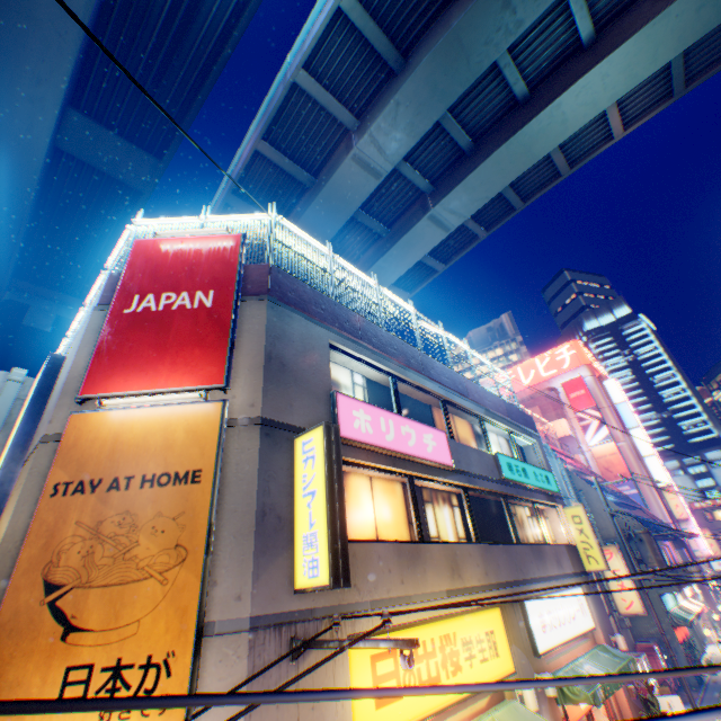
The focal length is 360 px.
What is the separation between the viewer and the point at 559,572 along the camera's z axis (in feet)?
42.4

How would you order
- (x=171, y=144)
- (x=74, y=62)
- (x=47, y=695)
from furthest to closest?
1. (x=171, y=144)
2. (x=74, y=62)
3. (x=47, y=695)

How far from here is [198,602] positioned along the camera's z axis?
16.0 ft

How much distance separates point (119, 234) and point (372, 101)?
17183 millimetres

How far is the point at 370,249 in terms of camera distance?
2345cm

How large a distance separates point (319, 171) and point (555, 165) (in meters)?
12.9

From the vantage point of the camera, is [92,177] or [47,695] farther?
[92,177]

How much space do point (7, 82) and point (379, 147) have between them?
15.1 m

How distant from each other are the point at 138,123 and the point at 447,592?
23.0 meters

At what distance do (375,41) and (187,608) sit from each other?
1903cm

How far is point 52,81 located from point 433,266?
20.9 metres

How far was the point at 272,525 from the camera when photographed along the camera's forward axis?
5.79m

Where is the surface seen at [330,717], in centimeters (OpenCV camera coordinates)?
(-43, 509, 514)

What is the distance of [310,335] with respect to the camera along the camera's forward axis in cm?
865

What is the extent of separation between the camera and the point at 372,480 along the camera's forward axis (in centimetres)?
889

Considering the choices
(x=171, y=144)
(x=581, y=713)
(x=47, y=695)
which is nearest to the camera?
(x=47, y=695)

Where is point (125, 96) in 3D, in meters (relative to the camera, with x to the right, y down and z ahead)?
(-10.75, -12.09, 16.50)

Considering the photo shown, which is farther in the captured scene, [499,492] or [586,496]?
[586,496]

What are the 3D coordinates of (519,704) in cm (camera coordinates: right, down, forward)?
(357, 770, 807)

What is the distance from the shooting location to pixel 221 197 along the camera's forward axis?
20.5 metres

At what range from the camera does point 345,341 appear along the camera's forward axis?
959 centimetres

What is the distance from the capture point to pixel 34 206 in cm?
1955

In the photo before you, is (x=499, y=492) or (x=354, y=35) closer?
(x=499, y=492)
